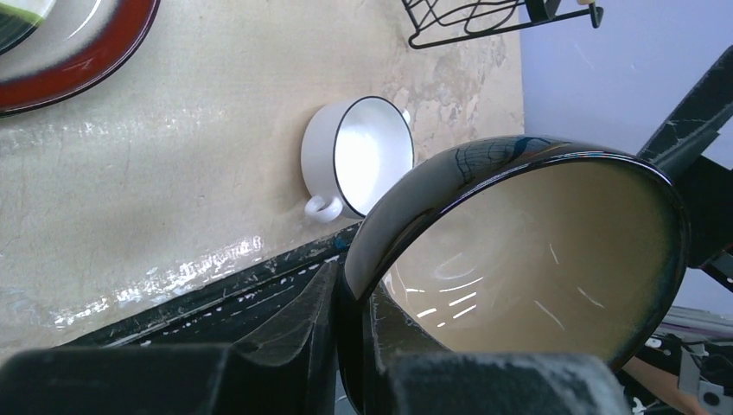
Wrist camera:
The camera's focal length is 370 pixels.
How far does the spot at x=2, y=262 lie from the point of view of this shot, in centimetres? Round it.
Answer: Approx. 19cm
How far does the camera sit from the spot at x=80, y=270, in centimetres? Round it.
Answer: Approx. 21cm
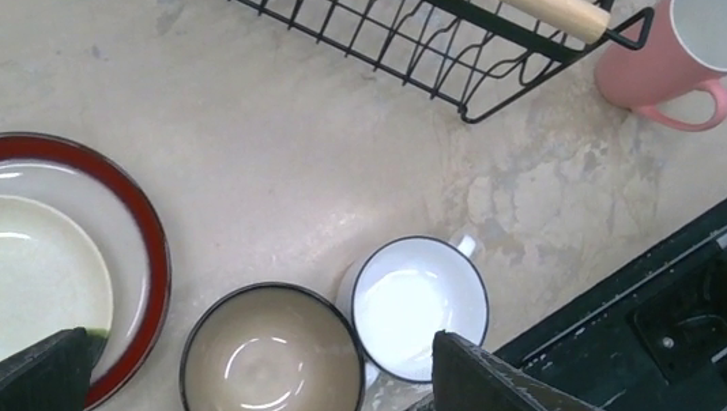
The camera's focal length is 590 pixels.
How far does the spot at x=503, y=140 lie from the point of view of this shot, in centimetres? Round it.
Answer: Approx. 55cm
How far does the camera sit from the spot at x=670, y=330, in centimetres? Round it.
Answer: Approx. 54cm
